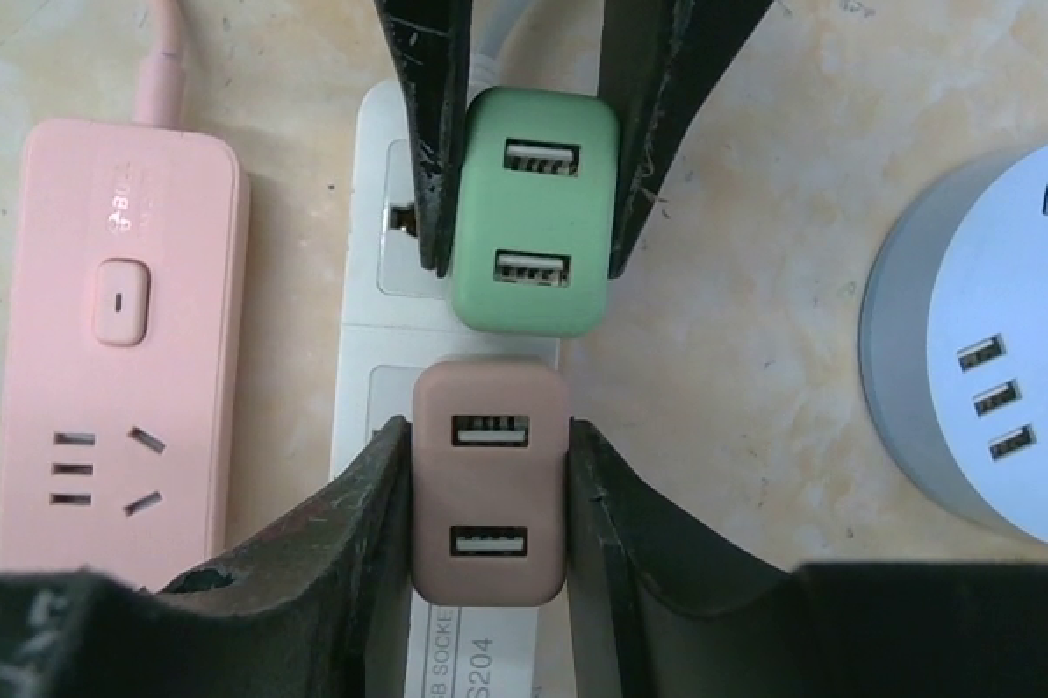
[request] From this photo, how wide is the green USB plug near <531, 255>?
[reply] 25 millimetres
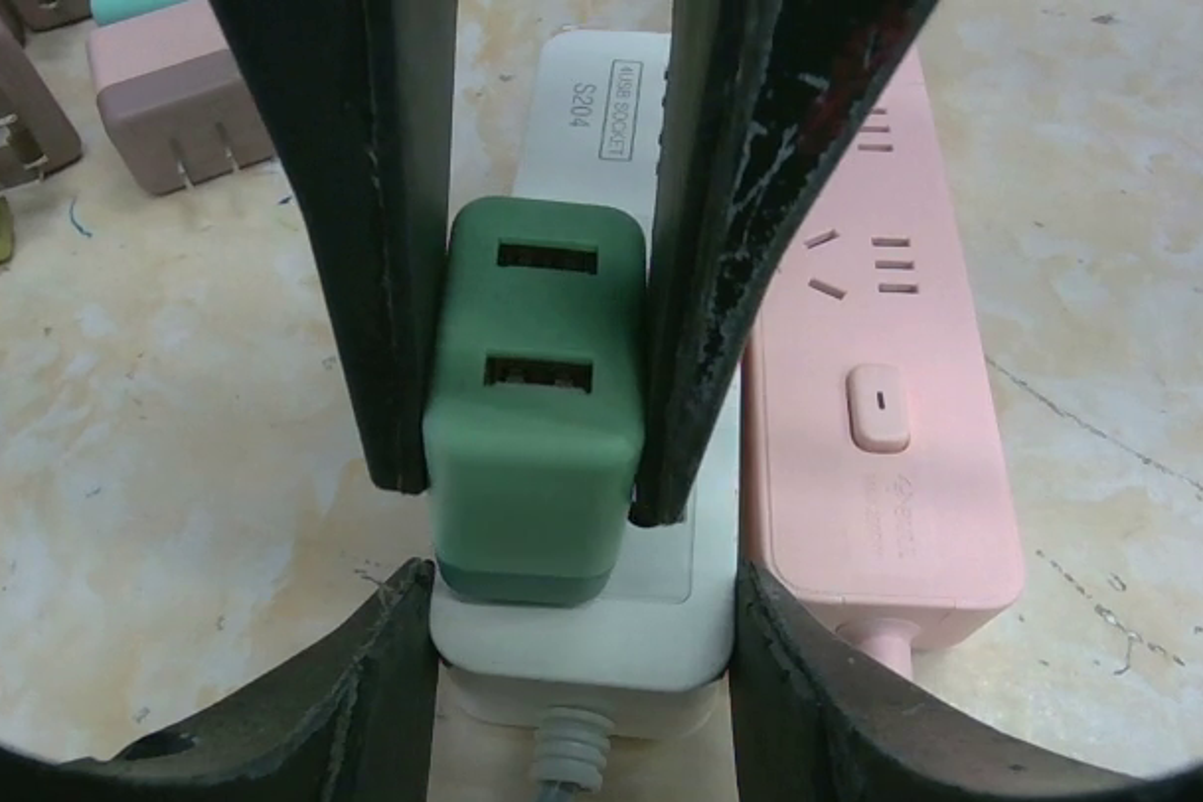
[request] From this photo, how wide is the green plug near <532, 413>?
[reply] 23 millimetres
